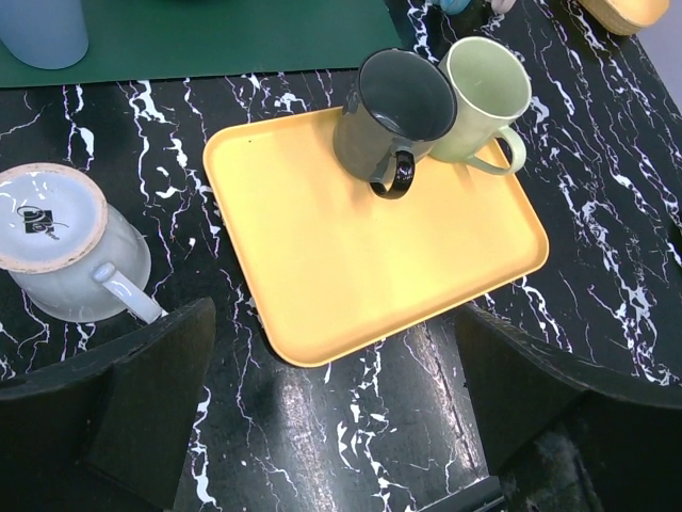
Suppose the robot wants the handle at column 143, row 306 dead centre in its view. Should it rotate the camera left or right?
Answer: Left.
If the handle had to be moved to sit on the centre marker, should it go right or left?
Answer: Right.
After a horizontal flip of this photo, the gripper would be on which side of the dark grey mug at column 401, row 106: right or left?
Answer: Right.
